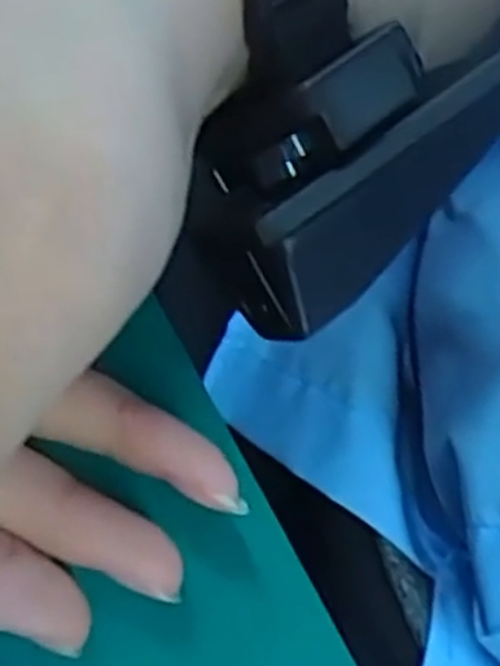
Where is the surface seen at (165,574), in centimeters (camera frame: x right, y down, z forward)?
(-1.5, 4.1, 15.8)

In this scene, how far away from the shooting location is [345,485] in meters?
0.29

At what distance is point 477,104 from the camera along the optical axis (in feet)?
0.62

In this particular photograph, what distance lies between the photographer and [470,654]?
26.6 centimetres

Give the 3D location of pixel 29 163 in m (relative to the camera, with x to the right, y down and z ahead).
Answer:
(-0.032, -0.024, 0.126)

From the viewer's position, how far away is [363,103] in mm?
170

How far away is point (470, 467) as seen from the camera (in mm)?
244

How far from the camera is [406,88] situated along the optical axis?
0.18m

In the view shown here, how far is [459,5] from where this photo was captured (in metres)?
0.23

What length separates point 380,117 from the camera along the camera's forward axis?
0.17m

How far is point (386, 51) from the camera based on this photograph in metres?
0.17

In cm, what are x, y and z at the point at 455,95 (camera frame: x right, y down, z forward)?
(3.9, -4.7, 18.4)
